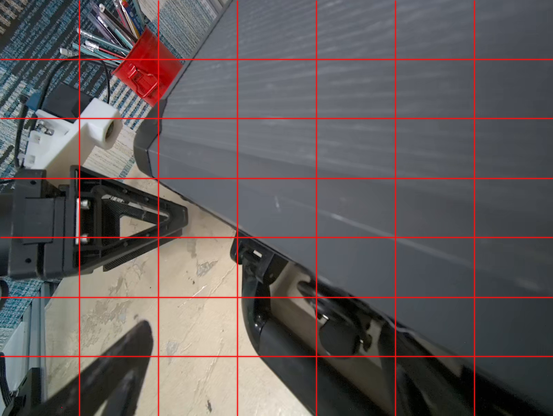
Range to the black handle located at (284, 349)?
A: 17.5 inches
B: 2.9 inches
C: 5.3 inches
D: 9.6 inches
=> C
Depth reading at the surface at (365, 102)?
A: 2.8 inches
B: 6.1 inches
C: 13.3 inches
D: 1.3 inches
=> A
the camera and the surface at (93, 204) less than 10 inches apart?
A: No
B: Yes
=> B
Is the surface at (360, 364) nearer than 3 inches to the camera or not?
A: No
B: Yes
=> A
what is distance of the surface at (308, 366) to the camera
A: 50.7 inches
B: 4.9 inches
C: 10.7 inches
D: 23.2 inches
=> B
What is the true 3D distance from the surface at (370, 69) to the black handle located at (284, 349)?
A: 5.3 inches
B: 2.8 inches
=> A
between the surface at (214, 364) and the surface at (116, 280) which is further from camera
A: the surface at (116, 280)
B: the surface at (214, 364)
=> A
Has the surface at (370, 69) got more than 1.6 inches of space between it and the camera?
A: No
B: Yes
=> B
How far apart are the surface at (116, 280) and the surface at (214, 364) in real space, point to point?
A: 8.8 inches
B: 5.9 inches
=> A
